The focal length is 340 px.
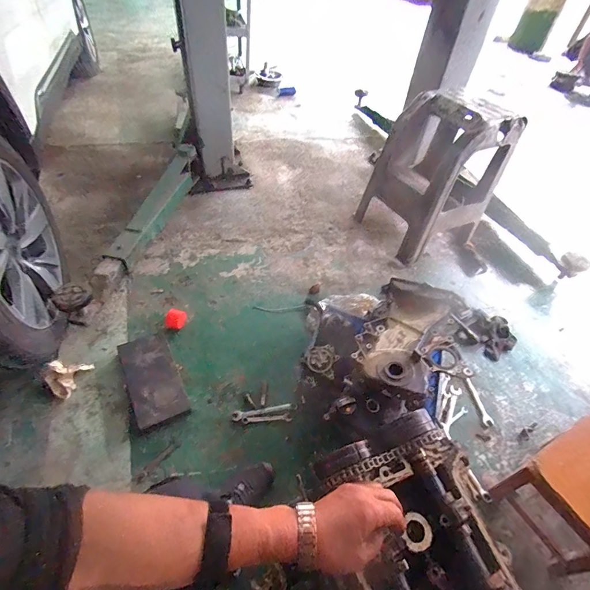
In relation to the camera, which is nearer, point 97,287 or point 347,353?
point 347,353

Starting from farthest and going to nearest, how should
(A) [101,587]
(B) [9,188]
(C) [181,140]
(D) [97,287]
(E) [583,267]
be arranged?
(C) [181,140]
(E) [583,267]
(D) [97,287]
(B) [9,188]
(A) [101,587]

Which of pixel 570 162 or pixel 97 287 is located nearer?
pixel 97 287

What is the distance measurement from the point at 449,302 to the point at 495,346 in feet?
1.22

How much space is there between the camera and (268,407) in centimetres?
107.2

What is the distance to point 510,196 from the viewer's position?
1.66 meters

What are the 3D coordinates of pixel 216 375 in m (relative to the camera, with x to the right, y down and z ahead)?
(-0.260, 0.270, 1.140)

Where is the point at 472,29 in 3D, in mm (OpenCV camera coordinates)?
(762, -1137, 1468)

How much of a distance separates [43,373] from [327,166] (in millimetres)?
1783

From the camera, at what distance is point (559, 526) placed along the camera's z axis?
82.3cm

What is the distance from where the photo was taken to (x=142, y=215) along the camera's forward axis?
4.670 feet

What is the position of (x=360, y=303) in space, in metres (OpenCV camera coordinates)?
(0.248, 0.034, 1.289)

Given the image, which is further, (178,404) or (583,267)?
(583,267)

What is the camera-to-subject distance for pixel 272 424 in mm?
1029

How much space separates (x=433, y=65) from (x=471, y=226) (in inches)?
31.42

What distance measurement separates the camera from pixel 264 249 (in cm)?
156.1

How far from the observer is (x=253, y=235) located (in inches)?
63.42

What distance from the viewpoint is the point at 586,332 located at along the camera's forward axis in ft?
4.59

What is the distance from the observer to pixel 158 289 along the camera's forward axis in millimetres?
1371

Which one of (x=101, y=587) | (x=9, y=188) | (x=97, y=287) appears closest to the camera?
(x=101, y=587)

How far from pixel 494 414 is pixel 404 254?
0.71 meters

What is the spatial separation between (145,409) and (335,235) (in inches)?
43.26

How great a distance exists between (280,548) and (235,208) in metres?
1.59
